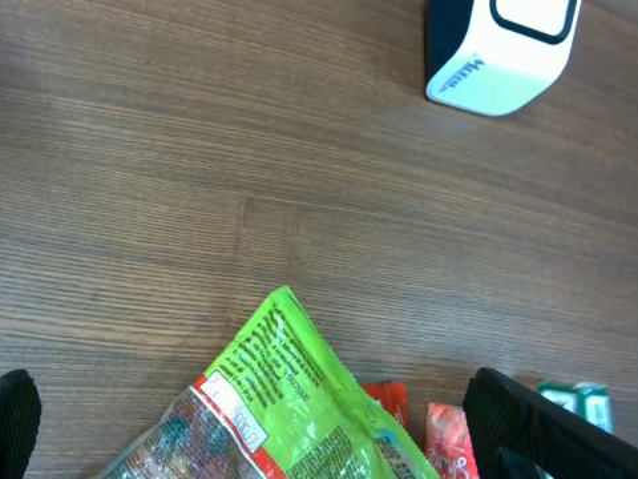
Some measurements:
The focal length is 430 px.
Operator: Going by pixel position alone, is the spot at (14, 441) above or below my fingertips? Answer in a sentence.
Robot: In the image, the spot at (14, 441) is below the fingertips.
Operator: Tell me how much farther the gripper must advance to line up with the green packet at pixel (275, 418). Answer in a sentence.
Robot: The approach-axis offset between the TCP and the green packet at pixel (275, 418) is 9.2 centimetres.
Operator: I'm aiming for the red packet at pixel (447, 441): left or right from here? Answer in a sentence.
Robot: The lateral correction needed for the red packet at pixel (447, 441) is to the right.
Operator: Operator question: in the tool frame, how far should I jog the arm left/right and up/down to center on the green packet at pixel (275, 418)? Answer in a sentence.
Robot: The alignment correction needed for the green packet at pixel (275, 418) in the gripper frame is 1.1 centimetres right and 11.1 centimetres down.
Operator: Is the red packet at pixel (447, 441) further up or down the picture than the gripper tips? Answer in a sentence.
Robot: In the picture, the red packet at pixel (447, 441) appears further down.
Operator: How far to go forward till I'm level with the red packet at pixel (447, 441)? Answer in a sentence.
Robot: Measured along the approach axis, the fingertips are short of the red packet at pixel (447, 441) by 10.4 centimetres.
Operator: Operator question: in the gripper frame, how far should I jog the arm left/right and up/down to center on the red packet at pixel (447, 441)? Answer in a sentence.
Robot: Aligning the claw with the red packet at pixel (447, 441) in the gripper's own frame takes 11.4 centimetres right and 14.5 centimetres down.
